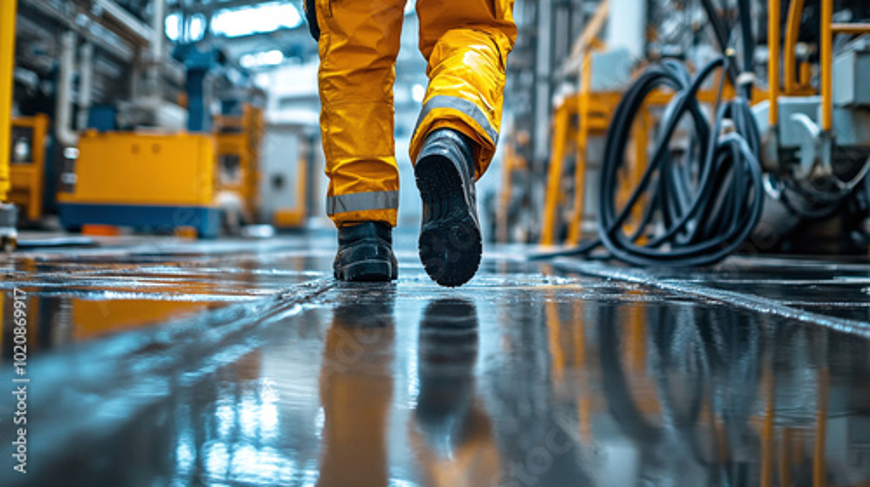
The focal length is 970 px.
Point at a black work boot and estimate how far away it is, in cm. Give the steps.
Location: (448, 207)
Edges: (444, 129), (453, 286)
Apparent size = √((453 - 444)² + (286 - 129)²) = 157 px
Real size ≈ 31.8 cm
Distance = focal length · real size / apparent size = 970 · 31.8 / 157 = 196.5 cm
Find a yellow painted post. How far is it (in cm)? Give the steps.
Location: (582, 152)
Edges: (575, 244), (588, 53)
Apparent size = √((588 - 575)² + (244 - 53)²) = 191 px
Real size ≈ 89.8 cm
Distance = focal length · real size / apparent size = 970 · 89.8 / 191 = 456.1 cm
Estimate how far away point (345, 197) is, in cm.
218.7
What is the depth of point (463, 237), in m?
1.965
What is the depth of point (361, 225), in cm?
217.7
